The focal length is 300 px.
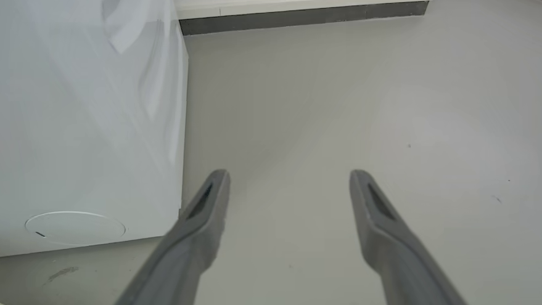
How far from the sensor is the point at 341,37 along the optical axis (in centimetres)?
82.0

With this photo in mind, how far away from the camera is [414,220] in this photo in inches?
19.04

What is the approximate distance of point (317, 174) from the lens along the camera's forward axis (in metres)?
0.553

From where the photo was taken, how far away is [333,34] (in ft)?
2.720

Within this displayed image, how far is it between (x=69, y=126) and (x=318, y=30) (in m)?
0.733

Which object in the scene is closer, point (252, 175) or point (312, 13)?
point (252, 175)

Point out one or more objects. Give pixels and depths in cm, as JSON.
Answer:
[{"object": "dark skirting", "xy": [304, 16], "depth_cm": 84.9}]

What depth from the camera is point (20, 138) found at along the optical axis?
26.4 centimetres

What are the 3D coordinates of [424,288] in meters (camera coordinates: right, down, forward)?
(0.035, 0.031, 0.065)

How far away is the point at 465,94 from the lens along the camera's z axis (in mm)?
661

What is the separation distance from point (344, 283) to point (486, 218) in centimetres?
27.0

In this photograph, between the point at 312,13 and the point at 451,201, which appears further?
the point at 312,13

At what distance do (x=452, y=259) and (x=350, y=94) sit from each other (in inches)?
15.45

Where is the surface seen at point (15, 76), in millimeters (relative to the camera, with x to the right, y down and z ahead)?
(-181, -54, 218)

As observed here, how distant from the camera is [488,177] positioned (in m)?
0.526

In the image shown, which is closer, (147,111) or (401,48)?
(147,111)

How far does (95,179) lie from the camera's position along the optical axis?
0.326 metres

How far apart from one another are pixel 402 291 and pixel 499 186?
0.583 meters
